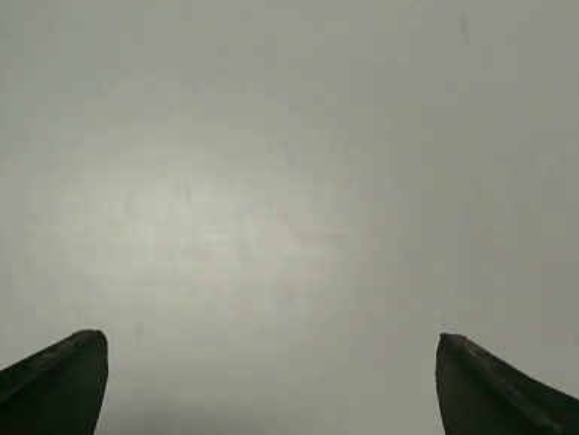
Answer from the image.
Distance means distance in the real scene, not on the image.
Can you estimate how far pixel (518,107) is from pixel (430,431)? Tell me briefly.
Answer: About 20.3 cm.
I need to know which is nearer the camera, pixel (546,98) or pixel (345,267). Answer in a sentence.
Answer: It looks like pixel (345,267) is nearer.
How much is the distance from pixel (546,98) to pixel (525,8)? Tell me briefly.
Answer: Approximately 5.9 cm.
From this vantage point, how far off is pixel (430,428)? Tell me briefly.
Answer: Looks like 32.0 cm.
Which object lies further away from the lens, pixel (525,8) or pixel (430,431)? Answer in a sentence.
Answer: Pixel (525,8) lies farther out.
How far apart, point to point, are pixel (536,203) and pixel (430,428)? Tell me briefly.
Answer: Straight line: 15.0 cm.
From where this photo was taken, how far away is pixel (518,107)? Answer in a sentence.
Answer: I'd say 37.1 cm.
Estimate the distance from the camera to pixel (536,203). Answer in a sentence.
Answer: That's 36.2 cm.
